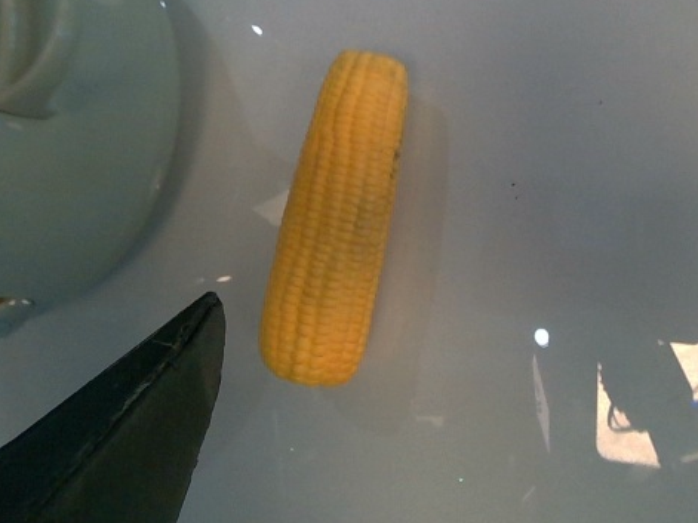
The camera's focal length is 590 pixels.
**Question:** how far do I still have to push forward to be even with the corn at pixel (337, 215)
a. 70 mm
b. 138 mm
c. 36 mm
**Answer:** b.

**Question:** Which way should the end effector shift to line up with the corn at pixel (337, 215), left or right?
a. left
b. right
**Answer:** a.

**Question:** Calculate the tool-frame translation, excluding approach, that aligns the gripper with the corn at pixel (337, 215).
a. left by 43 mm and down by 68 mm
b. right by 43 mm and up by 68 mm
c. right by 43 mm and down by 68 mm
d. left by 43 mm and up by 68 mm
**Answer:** a.

